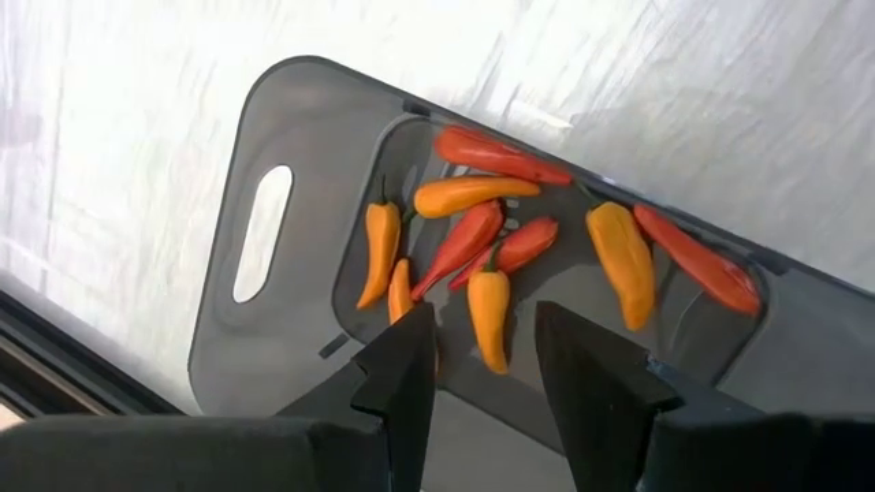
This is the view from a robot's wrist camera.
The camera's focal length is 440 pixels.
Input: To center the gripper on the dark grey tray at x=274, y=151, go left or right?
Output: left
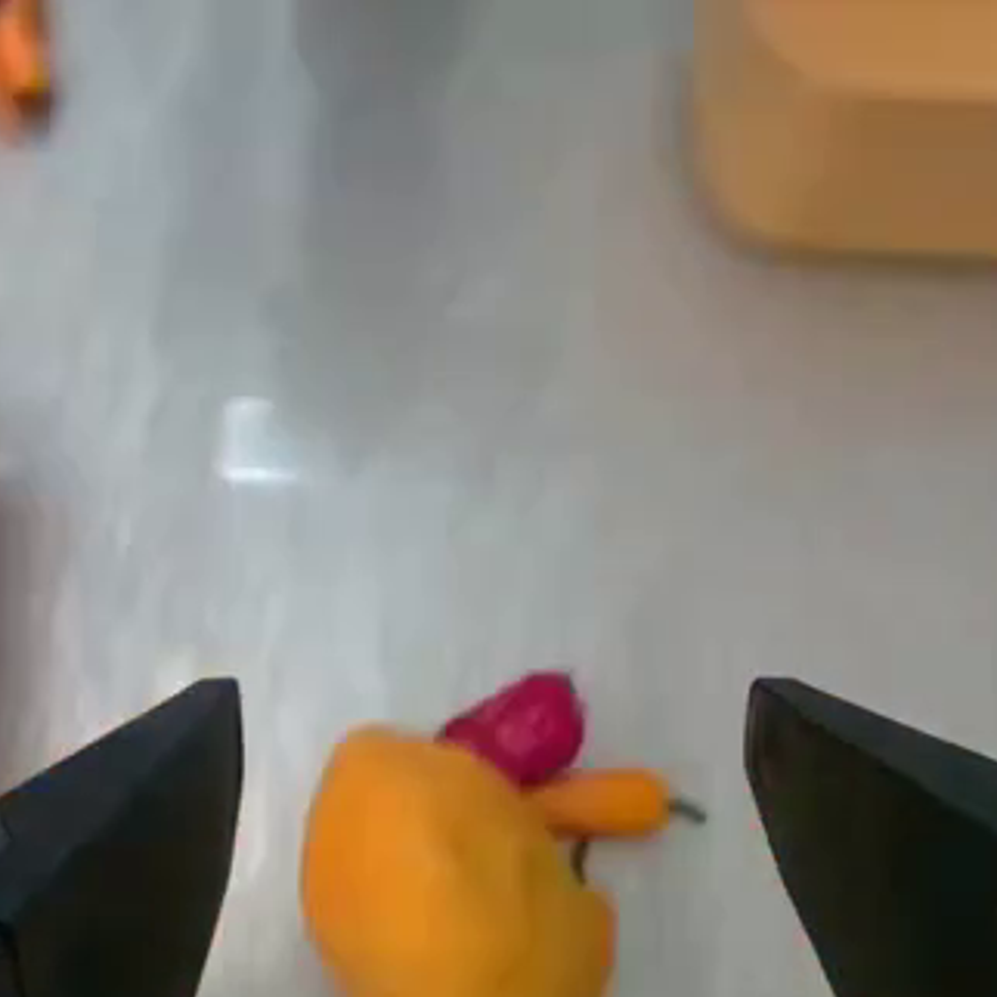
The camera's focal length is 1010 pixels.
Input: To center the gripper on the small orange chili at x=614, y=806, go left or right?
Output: right
